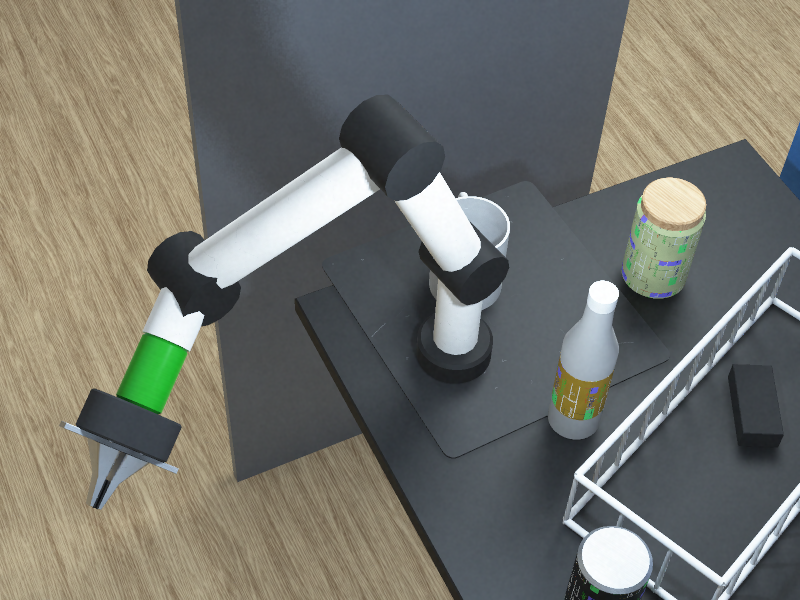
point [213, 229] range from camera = 1.99 m
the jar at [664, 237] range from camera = 1.58 m
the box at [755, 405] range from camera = 1.55 m
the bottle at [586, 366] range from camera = 1.43 m
